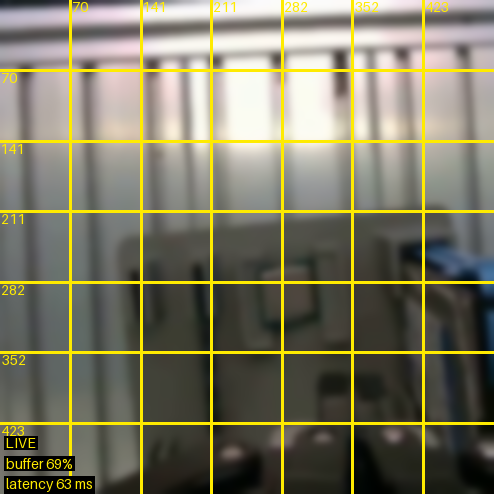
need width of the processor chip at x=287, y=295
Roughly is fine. 30 millimeters.
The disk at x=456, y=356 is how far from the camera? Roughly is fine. 218 millimeters.
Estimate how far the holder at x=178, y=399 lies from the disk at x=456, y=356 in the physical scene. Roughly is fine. 194 millimeters.
